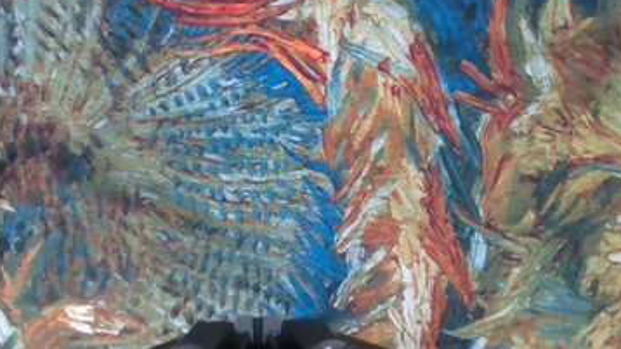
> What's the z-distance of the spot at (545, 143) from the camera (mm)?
438 mm
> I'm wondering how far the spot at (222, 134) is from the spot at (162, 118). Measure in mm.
34 mm
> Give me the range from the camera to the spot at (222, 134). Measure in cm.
42.9 cm
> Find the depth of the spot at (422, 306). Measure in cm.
44.0 cm
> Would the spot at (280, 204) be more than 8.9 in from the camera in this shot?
yes
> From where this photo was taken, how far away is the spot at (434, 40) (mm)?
431 mm
